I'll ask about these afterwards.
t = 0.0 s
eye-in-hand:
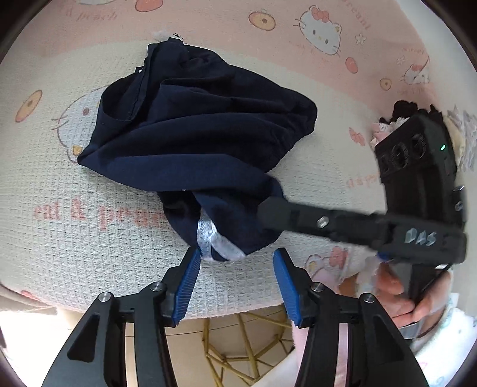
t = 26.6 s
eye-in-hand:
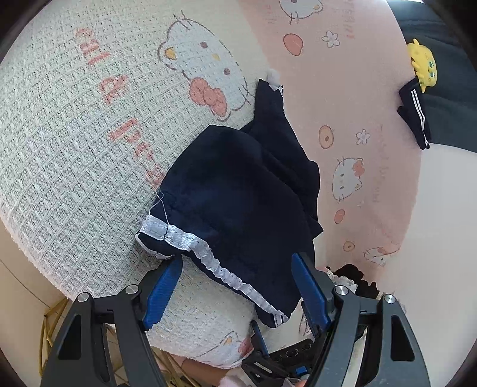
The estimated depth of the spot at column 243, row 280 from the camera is 14.4 cm.
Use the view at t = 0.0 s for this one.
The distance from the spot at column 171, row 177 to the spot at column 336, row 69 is 55.4 cm.
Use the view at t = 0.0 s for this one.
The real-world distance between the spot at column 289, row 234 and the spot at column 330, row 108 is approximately 28.4 cm.
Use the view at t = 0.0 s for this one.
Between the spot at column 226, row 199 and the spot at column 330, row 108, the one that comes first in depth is the spot at column 226, row 199.
